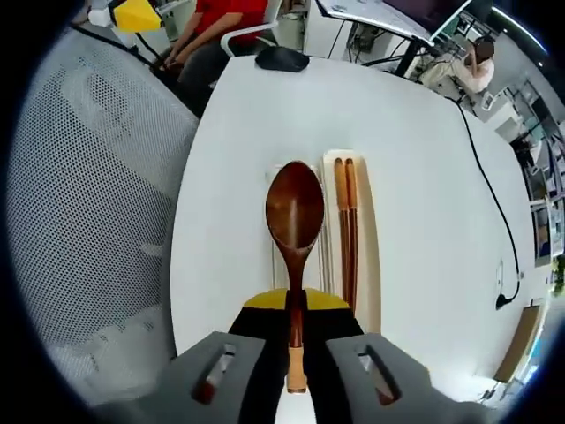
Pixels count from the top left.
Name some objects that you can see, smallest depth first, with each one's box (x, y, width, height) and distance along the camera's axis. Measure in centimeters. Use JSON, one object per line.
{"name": "wooden chopstick", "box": [335, 158, 15, 145], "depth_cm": 20.0}
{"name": "wooden chopstick", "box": [345, 158, 13, 155], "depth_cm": 20.7}
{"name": "black computer mouse", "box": [255, 46, 55, 26], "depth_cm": 25.5}

